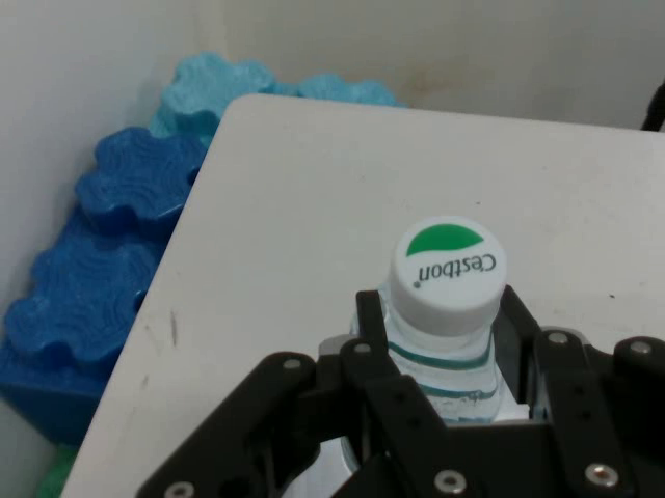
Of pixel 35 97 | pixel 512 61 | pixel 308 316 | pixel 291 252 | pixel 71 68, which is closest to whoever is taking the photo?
pixel 308 316

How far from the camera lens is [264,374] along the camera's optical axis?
0.465ft

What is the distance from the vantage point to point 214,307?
20.00 inches

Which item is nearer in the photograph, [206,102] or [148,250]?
[148,250]

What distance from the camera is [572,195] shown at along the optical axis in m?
0.569

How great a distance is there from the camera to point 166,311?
50.6 cm

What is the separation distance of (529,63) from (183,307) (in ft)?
2.426

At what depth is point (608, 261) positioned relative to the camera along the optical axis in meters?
0.524

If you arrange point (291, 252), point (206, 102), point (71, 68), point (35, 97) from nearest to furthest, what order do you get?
point (291, 252) < point (35, 97) < point (71, 68) < point (206, 102)

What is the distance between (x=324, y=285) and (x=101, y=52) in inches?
14.84

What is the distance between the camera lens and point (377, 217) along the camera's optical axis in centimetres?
56.1

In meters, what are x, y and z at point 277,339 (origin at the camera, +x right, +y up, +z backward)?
(-0.043, -0.072, -0.488)

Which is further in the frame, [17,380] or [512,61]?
[512,61]

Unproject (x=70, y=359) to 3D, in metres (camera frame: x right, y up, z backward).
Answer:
(-0.226, -0.096, -0.545)

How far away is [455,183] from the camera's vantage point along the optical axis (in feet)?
1.910

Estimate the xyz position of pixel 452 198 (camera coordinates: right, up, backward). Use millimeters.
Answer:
(108, 45, -571)

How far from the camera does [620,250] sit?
0.531 meters

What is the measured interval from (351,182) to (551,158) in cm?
19.1

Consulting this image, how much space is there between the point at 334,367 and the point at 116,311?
1.423 ft

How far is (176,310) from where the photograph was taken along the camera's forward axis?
0.506 metres

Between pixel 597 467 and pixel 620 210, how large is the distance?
511 millimetres

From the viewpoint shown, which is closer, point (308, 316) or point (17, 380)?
point (308, 316)

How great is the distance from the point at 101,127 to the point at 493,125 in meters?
0.421
